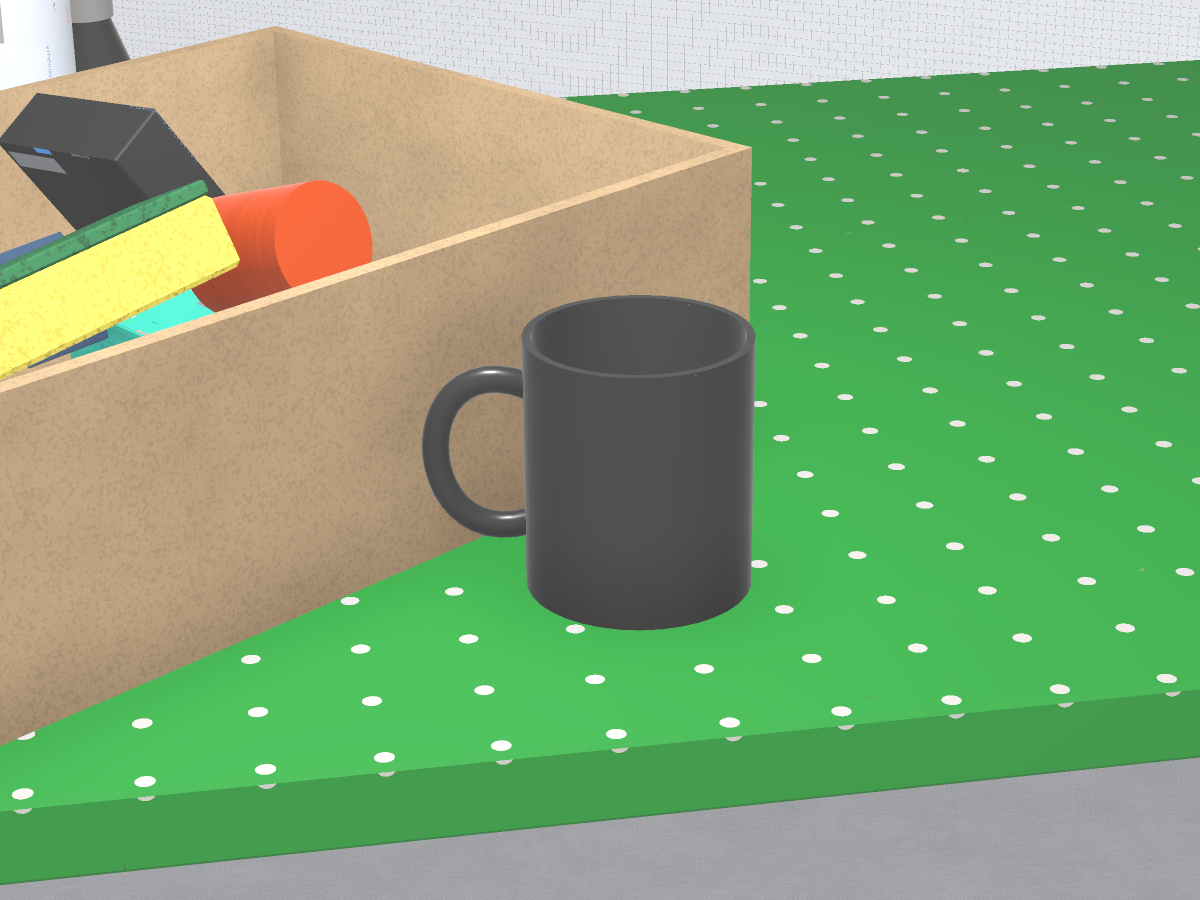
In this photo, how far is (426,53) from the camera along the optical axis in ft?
15.288

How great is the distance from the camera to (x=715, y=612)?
3.001 ft

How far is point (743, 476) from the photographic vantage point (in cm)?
90.8

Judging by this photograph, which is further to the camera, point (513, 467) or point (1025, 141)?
point (1025, 141)

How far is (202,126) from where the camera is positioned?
1200 mm

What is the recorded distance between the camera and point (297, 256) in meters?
0.979

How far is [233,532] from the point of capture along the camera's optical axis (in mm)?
884

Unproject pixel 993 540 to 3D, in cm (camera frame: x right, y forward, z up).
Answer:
(14.9, 97.2, -3.4)

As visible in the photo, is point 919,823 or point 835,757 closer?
point 835,757

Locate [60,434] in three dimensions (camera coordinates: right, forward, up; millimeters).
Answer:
(-172, 818, 5)

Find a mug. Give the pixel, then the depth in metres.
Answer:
[623,459], 0.881 metres

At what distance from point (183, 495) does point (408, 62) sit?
35.7cm

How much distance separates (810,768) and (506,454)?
194 mm

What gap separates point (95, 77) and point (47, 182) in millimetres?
80

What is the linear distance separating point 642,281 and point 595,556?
0.495ft

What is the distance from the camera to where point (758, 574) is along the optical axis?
0.947m

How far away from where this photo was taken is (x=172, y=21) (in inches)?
190.72

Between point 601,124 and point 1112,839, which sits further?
point 1112,839
